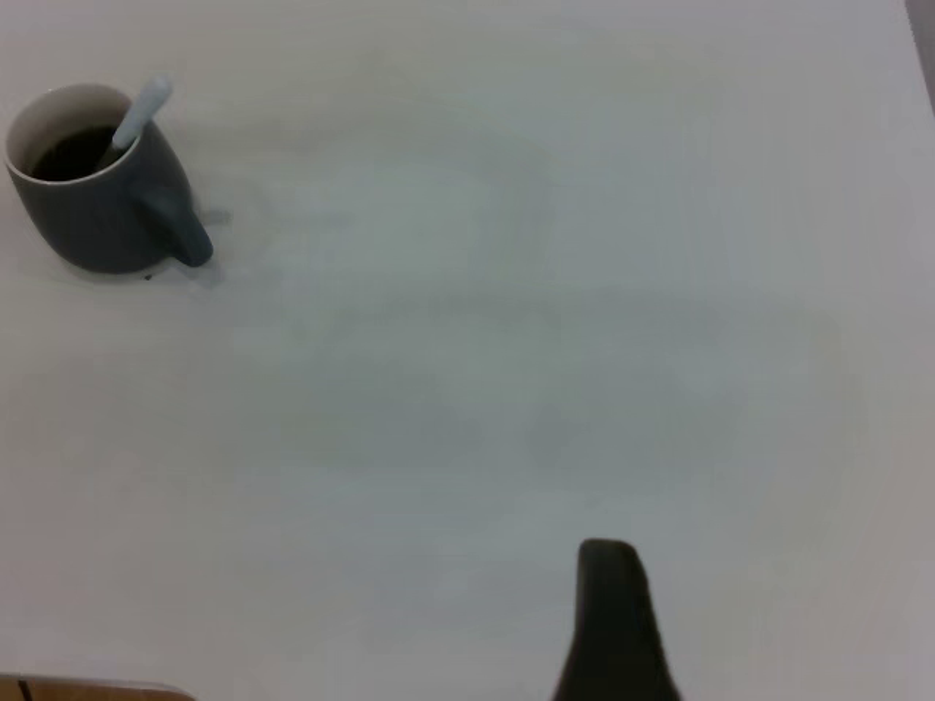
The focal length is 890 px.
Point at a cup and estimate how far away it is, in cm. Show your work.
Pixel: (97, 203)
Edges: (33, 224), (173, 154)
Size in pixels = √((173 − 33)² + (224 − 154)²) = 157 px
True size ≈ 9.5 cm
Distance = focal length × true size / size in pixels = 890 × 9.5 / 157 = 53.9 cm
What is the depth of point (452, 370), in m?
0.54
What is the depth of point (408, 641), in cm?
46.1
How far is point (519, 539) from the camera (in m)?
0.49
